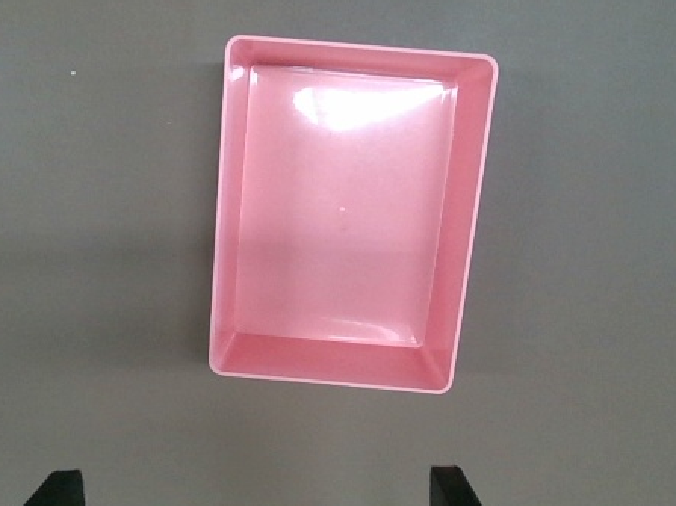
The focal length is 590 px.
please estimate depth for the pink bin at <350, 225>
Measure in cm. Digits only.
64.7

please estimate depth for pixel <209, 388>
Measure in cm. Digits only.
67.9

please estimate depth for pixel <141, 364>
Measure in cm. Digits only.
67.0

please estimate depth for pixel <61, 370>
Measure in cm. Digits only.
66.9

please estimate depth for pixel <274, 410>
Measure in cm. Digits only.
68.6

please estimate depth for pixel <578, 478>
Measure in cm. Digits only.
71.7

